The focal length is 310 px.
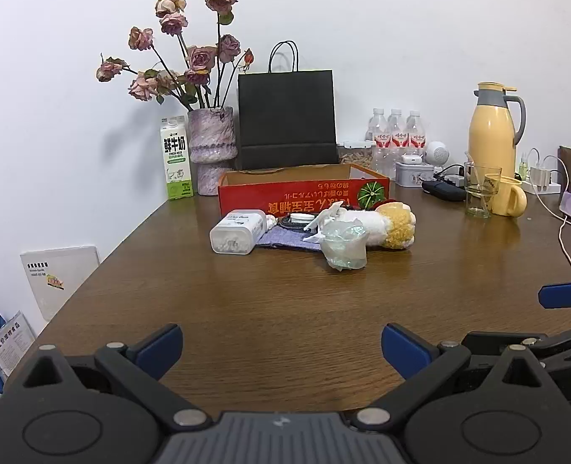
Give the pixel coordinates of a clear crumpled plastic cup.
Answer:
(344, 245)

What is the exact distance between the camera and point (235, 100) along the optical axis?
84.1cm

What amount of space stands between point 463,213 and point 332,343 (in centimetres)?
49.4

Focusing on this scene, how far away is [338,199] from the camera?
0.571m

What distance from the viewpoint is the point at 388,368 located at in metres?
0.220

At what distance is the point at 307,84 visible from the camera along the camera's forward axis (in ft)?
2.447

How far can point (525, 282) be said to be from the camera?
12.25 inches

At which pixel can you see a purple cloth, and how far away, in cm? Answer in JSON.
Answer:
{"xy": [286, 237], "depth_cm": 47.2}

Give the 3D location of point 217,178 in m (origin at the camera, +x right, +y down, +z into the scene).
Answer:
(-0.180, -0.143, 0.812)

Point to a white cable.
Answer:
(562,238)

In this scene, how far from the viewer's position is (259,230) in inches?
18.27

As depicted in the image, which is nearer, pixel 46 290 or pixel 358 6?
pixel 358 6

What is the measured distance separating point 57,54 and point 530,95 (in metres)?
1.716

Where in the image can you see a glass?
(481, 190)

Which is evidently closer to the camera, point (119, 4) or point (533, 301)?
point (533, 301)

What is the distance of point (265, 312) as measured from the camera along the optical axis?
0.307 m

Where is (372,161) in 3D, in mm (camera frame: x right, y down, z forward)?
(254, -206, 878)

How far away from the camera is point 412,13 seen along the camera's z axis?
0.760 m

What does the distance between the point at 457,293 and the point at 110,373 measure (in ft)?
1.118

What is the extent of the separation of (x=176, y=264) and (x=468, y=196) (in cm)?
57.0

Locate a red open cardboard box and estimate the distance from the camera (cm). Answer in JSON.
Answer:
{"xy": [307, 190], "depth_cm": 55.8}

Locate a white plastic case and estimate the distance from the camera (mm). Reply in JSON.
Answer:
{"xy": [237, 232], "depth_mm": 433}
